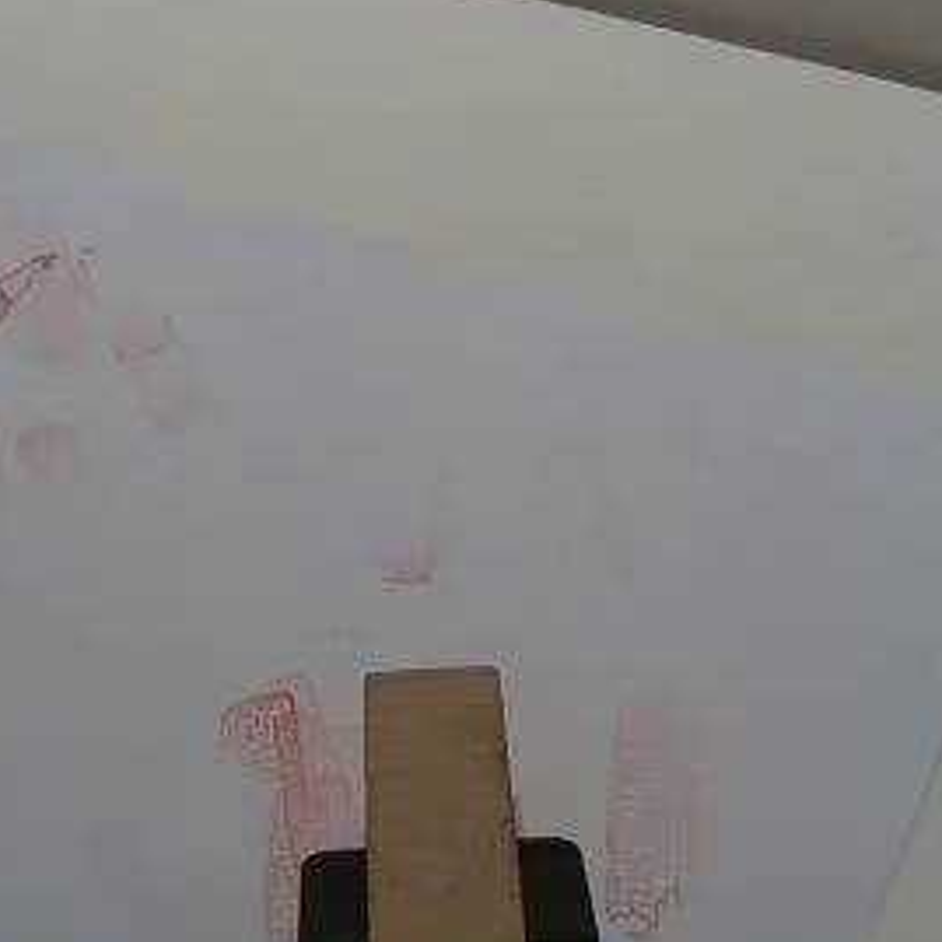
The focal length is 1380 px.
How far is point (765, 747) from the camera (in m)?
0.21
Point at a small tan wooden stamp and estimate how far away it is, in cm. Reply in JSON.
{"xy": [442, 814], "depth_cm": 16.5}
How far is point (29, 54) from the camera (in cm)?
35.2
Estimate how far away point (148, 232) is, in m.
0.30
